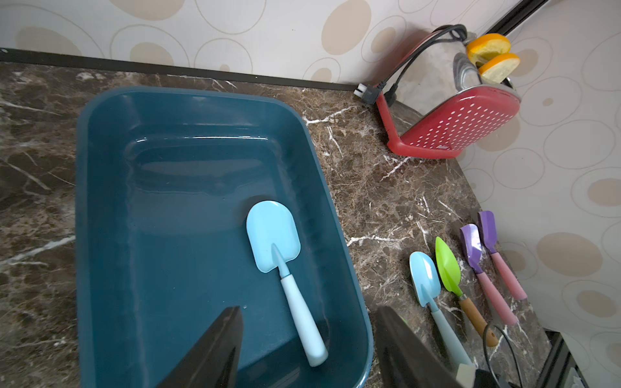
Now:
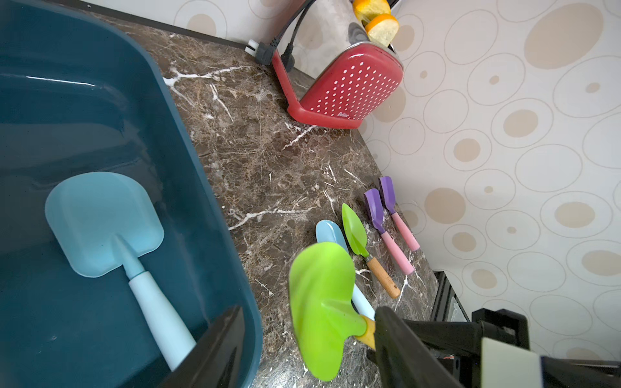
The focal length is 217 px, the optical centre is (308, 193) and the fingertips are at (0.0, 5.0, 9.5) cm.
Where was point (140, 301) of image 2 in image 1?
[287, 294]
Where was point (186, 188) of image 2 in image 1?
[319, 216]
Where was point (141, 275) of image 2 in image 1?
[288, 277]
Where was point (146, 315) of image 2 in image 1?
[290, 306]
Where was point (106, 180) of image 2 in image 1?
[273, 207]
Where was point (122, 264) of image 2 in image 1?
[277, 266]
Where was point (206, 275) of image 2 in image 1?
[325, 284]
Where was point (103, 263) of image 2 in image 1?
[268, 263]
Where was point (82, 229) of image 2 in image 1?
[260, 239]
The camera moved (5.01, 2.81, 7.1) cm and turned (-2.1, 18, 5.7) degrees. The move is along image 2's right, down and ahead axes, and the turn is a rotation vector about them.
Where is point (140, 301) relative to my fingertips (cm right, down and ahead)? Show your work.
Match in image 1: (287, 294)
Lens distortion: small
Corrected for the turn = (287, 294) rotated by (2.1, -18, -5.7) degrees = (226, 297)
Disparity in x = 226 - 140 = 86 px
Pixels from centre = 226 - 308 = -82 px
Depth = (focal length × move right - pixels from centre × move ahead) / disparity = (217 × 5.01 - (-82) × 7.1) / 86 = (1087.17 - (-582.2)) / 86 = 1669.37 / 86 = 19.4 cm
Right of the camera ≈ -15.0 cm
Down from the camera ≈ 9.0 cm
Offset = (right, down, depth) - fingertips = (-15.0, 9.0, 19.4) - (0.0, 5.0, 9.5) = (-15.0, 4.0, 9.9) cm
Would closing now pinch that exact spot? no
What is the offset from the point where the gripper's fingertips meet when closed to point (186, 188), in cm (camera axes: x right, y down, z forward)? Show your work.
Match in image 1: (319, 216)
Lens distortion: small
Corrected for the turn = (319, 216) rotated by (2.1, -18, -5.7) degrees = (252, 211)
Disparity in x = 252 - 186 = 66 px
Pixels from centre = 252 - 308 = -56 px
Depth = (focal length × move right - pixels from centre × move ahead) / disparity = (217 × 5.01 - (-56) × 7.1) / 66 = (1087.17 - (-397.6)) / 66 = 1484.77 / 66 = 22.5 cm
Right of the camera = (x - centre x) × depth / focal length = (186 - 308) × 22.5 / 217 = -12.6 cm
Down from the camera = (y - centre y) × depth / focal length = (188 - 193) × 22.5 / 217 = -0.5 cm
Offset = (right, down, depth) - fingertips = (-12.6, -0.5, 22.5) - (0.0, 5.0, 9.5) = (-12.6, -5.5, 13.0) cm
Would closing now pinch that exact spot? no
